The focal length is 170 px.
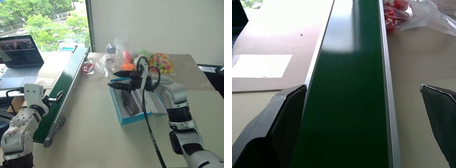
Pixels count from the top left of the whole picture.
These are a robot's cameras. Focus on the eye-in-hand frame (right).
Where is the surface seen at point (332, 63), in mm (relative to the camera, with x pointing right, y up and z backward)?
(-12, 21, -179)

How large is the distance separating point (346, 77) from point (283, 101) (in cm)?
9.6

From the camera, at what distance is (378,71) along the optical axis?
0.550ft

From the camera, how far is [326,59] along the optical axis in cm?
18.3

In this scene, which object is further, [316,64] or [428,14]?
[428,14]

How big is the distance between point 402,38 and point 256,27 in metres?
0.294

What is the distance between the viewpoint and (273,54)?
0.299 m

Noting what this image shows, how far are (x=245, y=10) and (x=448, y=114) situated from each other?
1.716ft

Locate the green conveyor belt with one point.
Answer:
(350, 86)

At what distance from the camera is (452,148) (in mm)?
71

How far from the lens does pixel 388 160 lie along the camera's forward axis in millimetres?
115

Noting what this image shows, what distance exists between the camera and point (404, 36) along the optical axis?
324 mm

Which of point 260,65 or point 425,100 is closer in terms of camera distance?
point 425,100

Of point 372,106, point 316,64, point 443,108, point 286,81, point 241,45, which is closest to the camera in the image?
point 443,108

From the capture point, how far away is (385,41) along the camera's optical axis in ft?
0.668

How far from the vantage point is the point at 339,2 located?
27.8 cm

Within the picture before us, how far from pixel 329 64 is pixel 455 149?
0.134 metres

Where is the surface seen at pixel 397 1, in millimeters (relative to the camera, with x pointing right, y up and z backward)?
(104, 161, -325)
